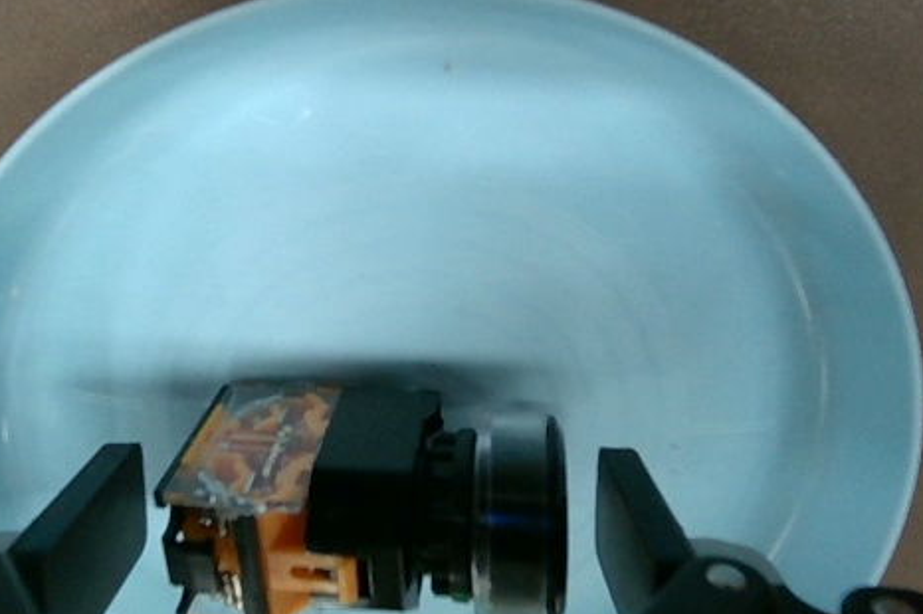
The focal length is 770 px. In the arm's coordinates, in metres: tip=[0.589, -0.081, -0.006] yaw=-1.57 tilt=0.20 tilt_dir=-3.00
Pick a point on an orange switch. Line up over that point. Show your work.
Orange switch: at (353, 510)
Going straight down, the gripper lands at: (370, 485)
Offset right in the image ≈ -0.001 m
Offset up in the image ≈ 0.023 m (measured parallel to the ground, though from here the point appears below the landing spot)
Image right, in the arm's axes = (cos(yaw), sin(yaw)) = (cos(-1.57), sin(-1.57)) = (0.001, -1.000)
Image up, in the arm's axes = (-sin(yaw), cos(yaw)) = (1.000, 0.001)
Move = offset right * image right + offset up * image up = -0.001 * (0.001, -1.000) + 0.023 * (1.000, 0.001) = (0.023, 0.001) m
Goal = tip + move = (0.589, -0.081) + (0.023, 0.001) = (0.612, -0.080) m
Length of the move = sqrt(0.023^2 + 0.001^2) = 0.023 m
Lined up to begin with (within 0.02 m)? 0.023 >= 0.02, so no
